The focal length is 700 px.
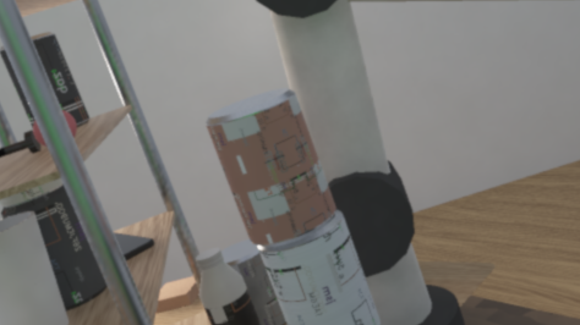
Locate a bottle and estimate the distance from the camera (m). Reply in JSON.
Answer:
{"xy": [230, 312], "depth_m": 0.856}

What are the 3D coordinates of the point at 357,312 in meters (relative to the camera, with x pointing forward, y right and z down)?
(0.578, 0.056, 0.121)

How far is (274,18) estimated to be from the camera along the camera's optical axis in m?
0.687

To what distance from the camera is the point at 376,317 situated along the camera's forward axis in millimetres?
599

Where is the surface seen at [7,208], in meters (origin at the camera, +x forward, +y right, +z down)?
(0.754, -0.278, 0.044)

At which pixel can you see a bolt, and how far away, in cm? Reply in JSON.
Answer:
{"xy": [9, 149], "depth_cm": 77.8}

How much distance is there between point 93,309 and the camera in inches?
29.46

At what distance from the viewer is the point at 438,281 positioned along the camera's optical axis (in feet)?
2.933

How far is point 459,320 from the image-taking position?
2.451 ft

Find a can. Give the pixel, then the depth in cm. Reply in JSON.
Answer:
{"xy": [272, 167], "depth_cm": 53.8}

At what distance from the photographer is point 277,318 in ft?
3.057

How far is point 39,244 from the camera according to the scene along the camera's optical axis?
0.711 m

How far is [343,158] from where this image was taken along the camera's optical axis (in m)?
0.696
